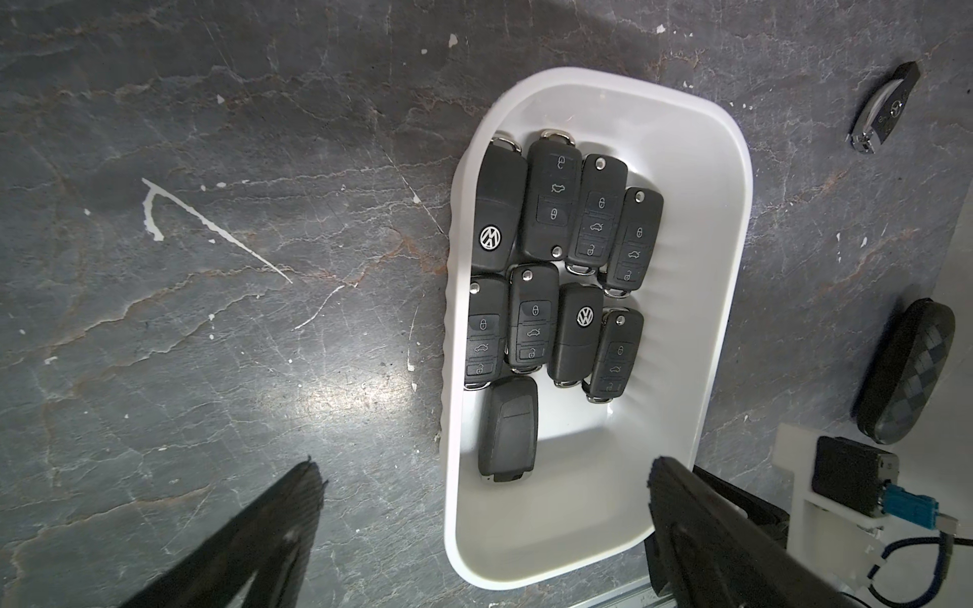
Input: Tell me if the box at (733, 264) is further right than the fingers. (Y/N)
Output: Y.
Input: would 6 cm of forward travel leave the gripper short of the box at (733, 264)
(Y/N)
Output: Y.
